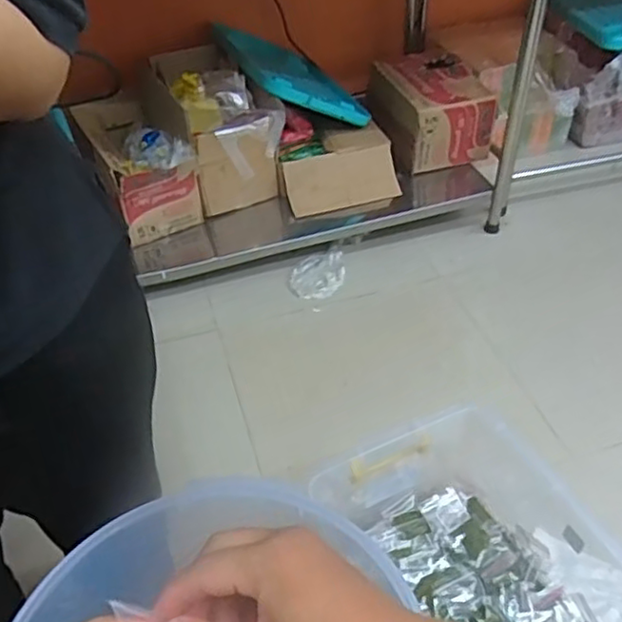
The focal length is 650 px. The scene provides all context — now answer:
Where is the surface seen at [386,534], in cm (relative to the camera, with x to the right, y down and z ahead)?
(13.2, 39.2, 114.1)

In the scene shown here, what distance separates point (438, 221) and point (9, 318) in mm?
1635

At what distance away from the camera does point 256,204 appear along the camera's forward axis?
188.7cm

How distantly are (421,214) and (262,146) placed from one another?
55.4cm

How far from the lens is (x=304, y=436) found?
1.41 m

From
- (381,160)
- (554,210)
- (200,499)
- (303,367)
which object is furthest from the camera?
(554,210)

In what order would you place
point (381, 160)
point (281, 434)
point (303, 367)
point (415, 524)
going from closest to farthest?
point (415, 524), point (281, 434), point (303, 367), point (381, 160)

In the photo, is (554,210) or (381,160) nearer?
(381,160)

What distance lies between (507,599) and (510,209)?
1312 mm

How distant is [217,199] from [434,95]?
719 millimetres

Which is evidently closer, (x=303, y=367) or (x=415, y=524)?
(x=415, y=524)

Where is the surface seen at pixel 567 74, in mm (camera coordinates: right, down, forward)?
(901, -831, 2295)

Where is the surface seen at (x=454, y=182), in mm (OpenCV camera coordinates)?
(437, -393, 1992)

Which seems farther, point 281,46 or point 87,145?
point 281,46

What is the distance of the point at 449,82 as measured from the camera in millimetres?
1989

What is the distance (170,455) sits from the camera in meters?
1.46

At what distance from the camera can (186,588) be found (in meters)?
0.34

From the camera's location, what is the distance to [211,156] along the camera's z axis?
1.70 meters

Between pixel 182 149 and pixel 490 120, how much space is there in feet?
2.94

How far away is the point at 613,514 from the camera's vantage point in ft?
4.98

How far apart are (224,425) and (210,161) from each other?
0.70 m

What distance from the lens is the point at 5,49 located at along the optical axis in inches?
15.25

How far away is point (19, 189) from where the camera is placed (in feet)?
1.63
